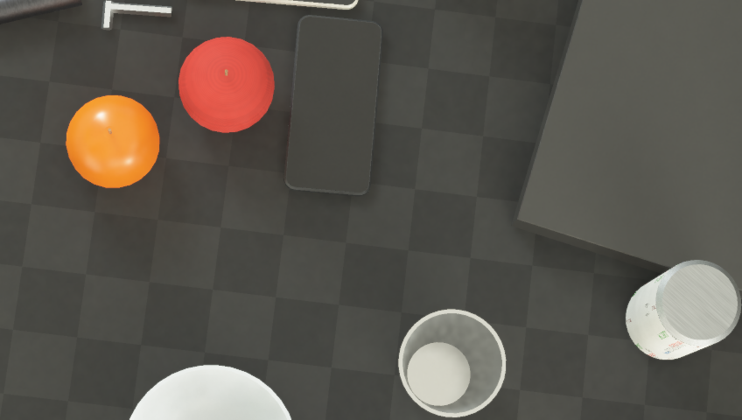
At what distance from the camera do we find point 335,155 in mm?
1557

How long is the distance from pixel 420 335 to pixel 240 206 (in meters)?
0.189

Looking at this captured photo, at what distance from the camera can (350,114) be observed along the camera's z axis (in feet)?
5.131

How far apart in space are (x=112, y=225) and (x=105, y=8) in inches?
7.10

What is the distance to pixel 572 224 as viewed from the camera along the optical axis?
1.534 meters

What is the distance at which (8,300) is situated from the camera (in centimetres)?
152.7

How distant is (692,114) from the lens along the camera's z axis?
5.107 feet

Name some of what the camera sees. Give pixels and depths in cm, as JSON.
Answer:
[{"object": "can", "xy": [683, 310], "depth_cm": 144.0}, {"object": "phone", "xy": [333, 106], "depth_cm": 156.4}]

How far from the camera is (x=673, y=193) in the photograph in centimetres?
154.4

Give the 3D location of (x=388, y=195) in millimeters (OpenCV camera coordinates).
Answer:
(14, -12, 1563)

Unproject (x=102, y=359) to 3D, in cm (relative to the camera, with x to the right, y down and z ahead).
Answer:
(-21.5, 12.0, 152.4)

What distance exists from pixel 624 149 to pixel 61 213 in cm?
46.1

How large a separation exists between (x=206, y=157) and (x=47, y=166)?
0.423ft

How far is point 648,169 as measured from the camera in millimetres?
1546

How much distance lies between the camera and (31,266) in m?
1.532
